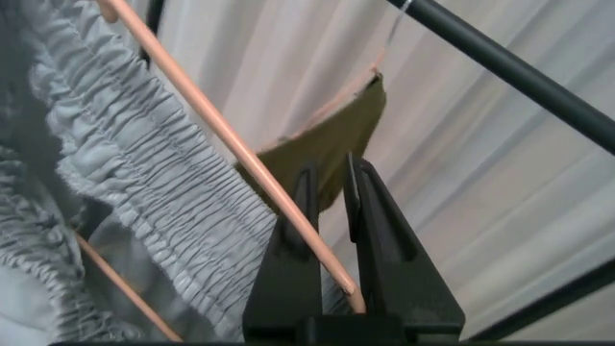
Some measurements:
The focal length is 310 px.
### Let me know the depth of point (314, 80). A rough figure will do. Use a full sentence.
The camera is separated from point (314, 80) by 115 cm.

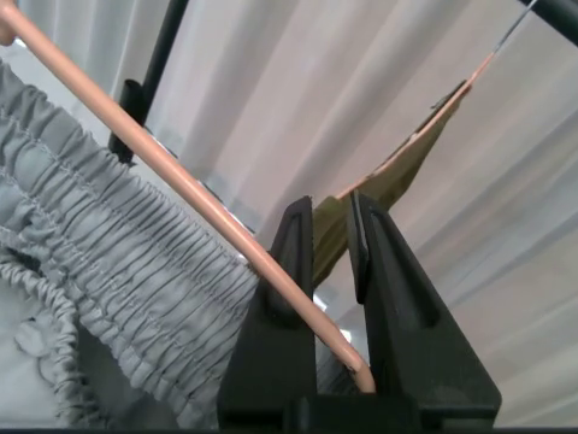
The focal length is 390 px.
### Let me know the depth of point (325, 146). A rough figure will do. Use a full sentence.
The camera is separated from point (325, 146) by 122 cm.

